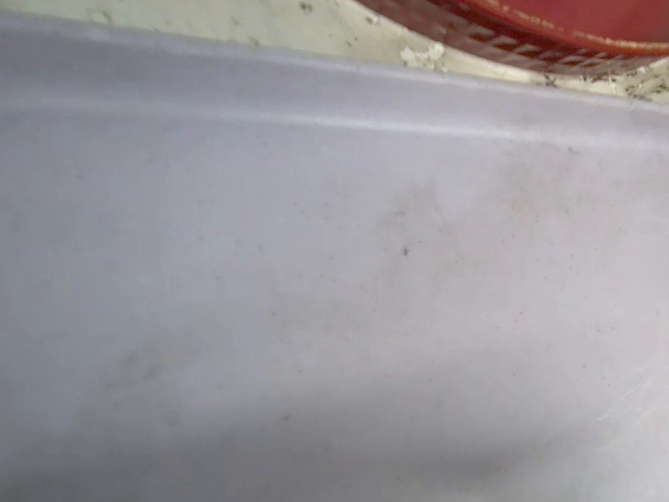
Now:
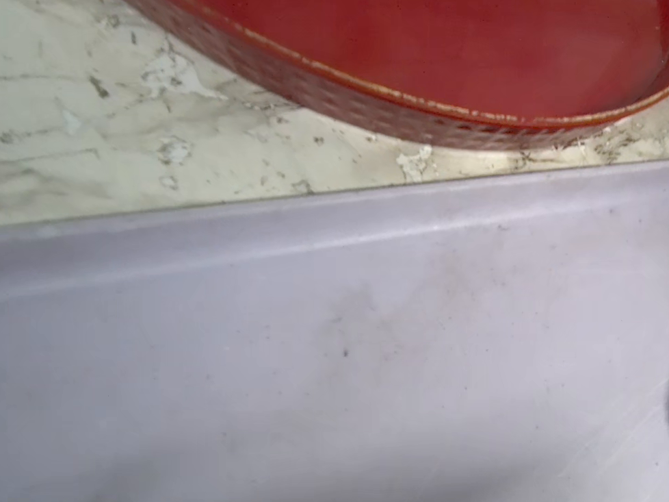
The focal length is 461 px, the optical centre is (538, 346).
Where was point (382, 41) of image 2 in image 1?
out of view
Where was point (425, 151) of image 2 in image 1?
[435, 49]
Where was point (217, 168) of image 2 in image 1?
[169, 15]
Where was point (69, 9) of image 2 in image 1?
out of view
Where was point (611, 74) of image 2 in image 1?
[653, 7]
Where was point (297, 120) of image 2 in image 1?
out of view
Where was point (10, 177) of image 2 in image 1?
out of view
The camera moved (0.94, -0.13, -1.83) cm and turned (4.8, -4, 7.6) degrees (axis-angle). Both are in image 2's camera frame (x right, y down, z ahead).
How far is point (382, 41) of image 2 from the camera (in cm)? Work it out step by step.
Same point in image 1: out of view, so can't triangulate
Depth ~ 15.9 cm
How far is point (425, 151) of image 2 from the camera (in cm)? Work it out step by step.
Same point in image 1: (435, 49)
Lens distortion: small, but non-square pixels can throw off triangulation
Depth ~ 15.8 cm
